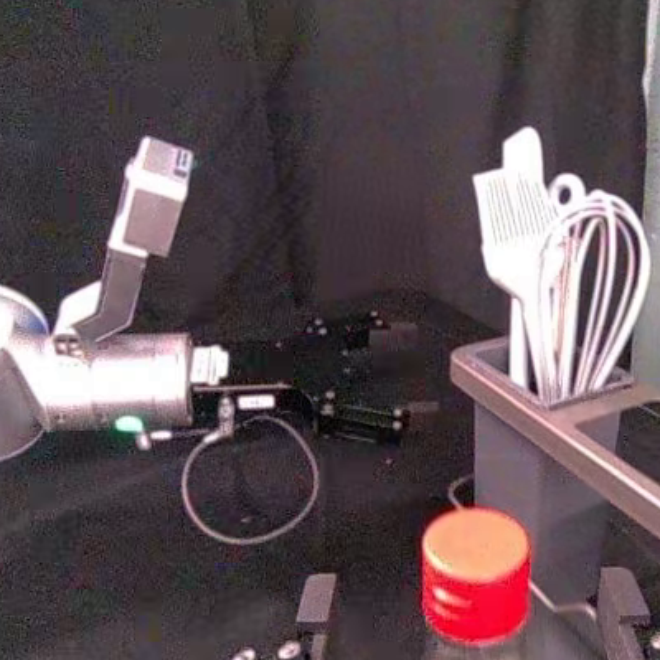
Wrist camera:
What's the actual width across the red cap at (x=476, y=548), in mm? about 28 mm
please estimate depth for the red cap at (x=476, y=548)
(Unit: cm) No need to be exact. about 17 cm
